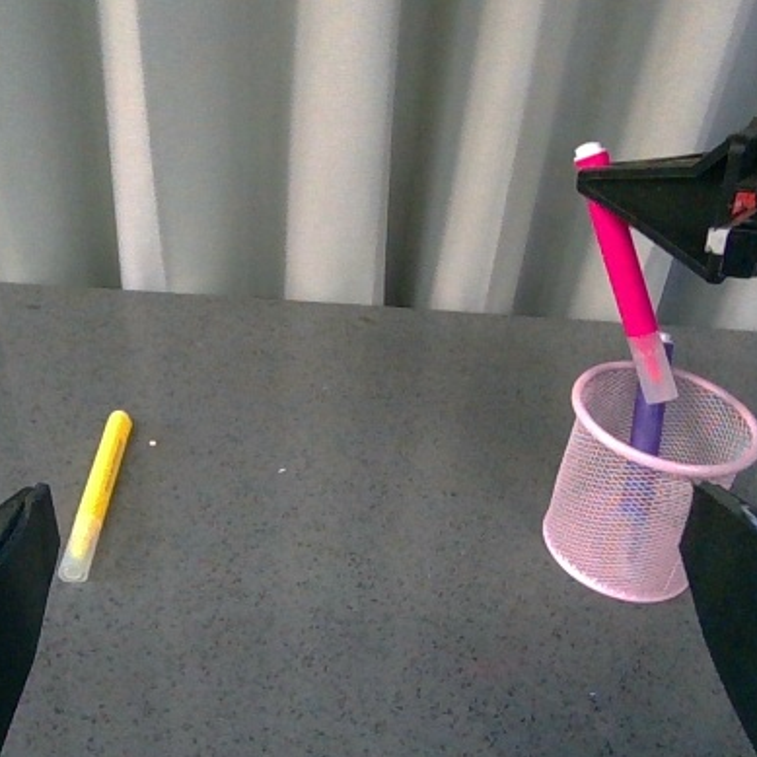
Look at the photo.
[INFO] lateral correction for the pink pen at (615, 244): right
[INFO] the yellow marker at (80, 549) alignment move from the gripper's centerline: left by 4.7in, down by 8.9in
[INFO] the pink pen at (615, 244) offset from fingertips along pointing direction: 9.7in
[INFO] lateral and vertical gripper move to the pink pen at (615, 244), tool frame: right by 5.4in, down by 2.4in
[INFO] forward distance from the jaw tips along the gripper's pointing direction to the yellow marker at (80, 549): 8.9in
